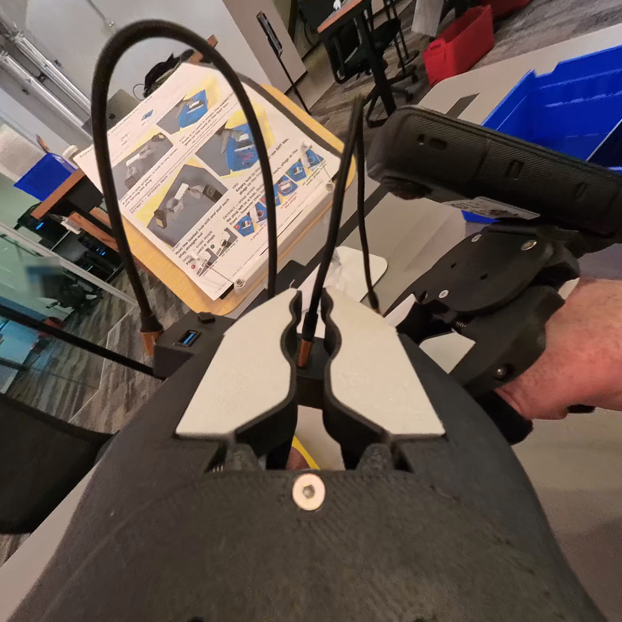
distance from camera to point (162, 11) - 318.4 cm.
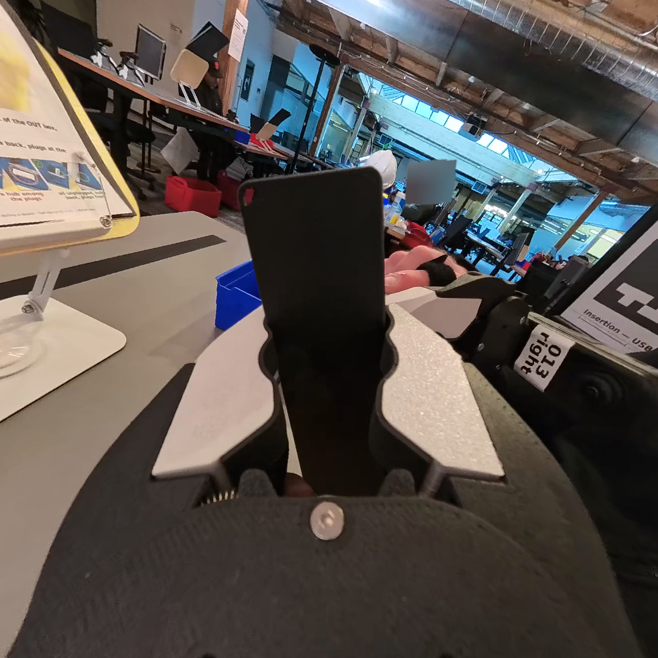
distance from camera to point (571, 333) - 18.7 cm.
